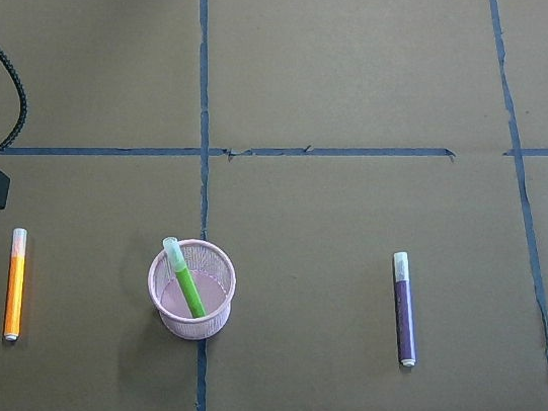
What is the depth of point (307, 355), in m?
0.807
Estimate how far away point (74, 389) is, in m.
0.792
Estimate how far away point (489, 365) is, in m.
0.805
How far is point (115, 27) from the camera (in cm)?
96.4
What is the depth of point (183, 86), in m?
0.930
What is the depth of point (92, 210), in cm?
86.8
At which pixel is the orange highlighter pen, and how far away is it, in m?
(12, 324), 0.809 m
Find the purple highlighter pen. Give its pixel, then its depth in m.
(401, 265), 0.840 m
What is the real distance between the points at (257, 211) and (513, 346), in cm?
33.5
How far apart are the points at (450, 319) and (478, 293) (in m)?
0.048
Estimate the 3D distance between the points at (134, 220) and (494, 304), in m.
0.439
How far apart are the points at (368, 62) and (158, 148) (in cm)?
30.6
